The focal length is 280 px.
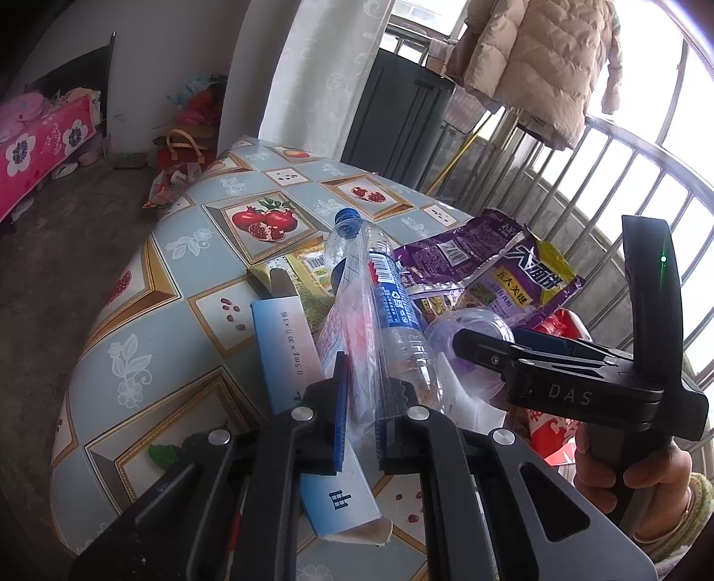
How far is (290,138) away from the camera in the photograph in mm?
794

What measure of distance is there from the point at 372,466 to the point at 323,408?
0.122 m

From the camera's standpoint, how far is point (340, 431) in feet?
0.239

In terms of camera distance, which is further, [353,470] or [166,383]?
[166,383]

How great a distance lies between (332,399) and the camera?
0.085 metres

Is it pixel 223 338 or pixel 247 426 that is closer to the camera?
pixel 247 426

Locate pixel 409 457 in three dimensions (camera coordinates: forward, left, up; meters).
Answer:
(0.067, -0.013, -0.046)

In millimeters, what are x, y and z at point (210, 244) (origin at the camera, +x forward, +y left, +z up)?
(257, 163, 53)

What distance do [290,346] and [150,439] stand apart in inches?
4.83

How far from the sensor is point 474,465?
65mm

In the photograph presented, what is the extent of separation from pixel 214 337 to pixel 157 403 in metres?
0.073

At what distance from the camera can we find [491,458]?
0.060 meters

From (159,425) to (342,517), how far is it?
0.437ft

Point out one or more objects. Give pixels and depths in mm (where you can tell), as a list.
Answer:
- blue-and-white medicine box (286, 356): 133 mm
- clear plastic bag (357, 322)
- table (147, 322): 172 mm
- water bottle (392, 308)

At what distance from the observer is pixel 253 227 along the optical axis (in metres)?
0.303

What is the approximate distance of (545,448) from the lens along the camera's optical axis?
0.592ft

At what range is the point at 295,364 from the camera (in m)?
0.131

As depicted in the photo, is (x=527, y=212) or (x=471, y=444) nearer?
(x=471, y=444)
